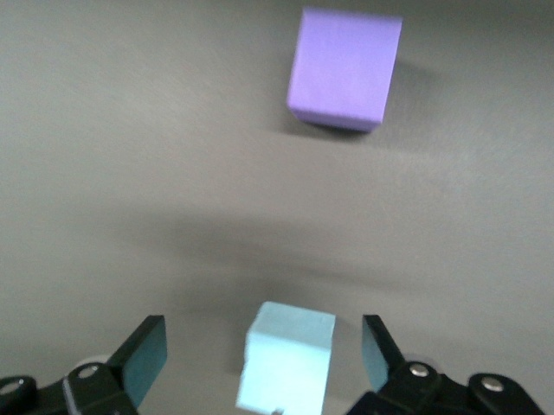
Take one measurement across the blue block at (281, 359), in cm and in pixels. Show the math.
Real size ≈ 5.6 cm
Edges: (244, 354), (329, 367)
Apparent size = sqrt((329 - 244)^2 + (367 - 354)^2) = 86 px
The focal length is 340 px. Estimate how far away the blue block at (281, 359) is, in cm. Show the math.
Depth = focal length * real size / apparent size = 340 * 5.6 / 86 = 22.1 cm
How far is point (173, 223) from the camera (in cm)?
30.0
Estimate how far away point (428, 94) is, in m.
0.257
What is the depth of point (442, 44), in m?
0.252
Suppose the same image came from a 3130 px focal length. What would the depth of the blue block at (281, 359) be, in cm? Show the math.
Depth = focal length * real size / apparent size = 3130 * 5.6 / 86 = 203.8 cm
